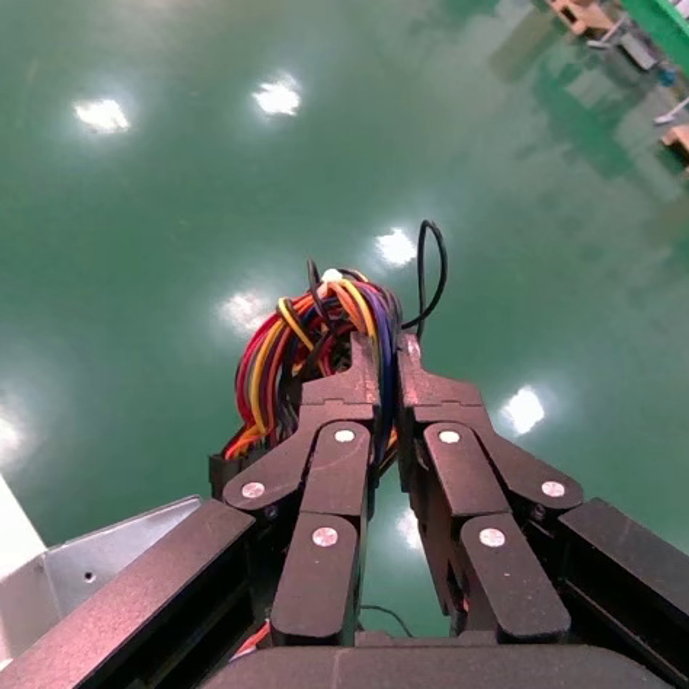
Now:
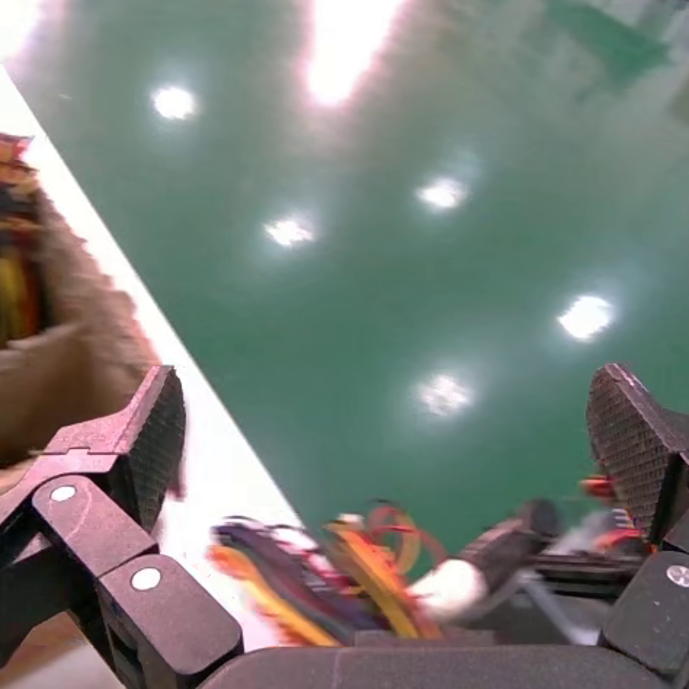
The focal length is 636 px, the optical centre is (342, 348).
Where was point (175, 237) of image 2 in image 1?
out of view
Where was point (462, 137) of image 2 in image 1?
[289, 52]
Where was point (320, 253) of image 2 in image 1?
[125, 155]
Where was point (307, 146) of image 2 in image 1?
[111, 35]
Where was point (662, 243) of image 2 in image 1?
[461, 193]
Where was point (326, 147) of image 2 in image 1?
[134, 40]
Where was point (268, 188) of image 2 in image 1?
[63, 73]
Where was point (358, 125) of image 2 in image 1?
[177, 17]
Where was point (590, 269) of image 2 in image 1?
[394, 211]
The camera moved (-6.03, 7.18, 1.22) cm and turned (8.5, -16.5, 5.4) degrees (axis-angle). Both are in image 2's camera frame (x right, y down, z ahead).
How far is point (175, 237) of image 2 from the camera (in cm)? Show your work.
Match in image 1: out of view, so can't triangulate
Depth by eye: about 181.9 cm
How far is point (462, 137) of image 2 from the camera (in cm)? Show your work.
Match in image 1: (289, 52)
Lens distortion: small
Without the rotation = (289, 52) rotated by (-8.5, 16.5, -5.4) degrees = (450, 155)
Disparity in y = 155 - 137 = 18 px
Pixels from centre = 155 - 348 = -193 px
Depth = (focal length * move down - pixels from centre * move ahead) / disparity = (636 * 7.18 - (-193) * 1.22) / 18 = (4566.48 - (-235.46)) / 18 = 4801.94 / 18 = 266.8 cm
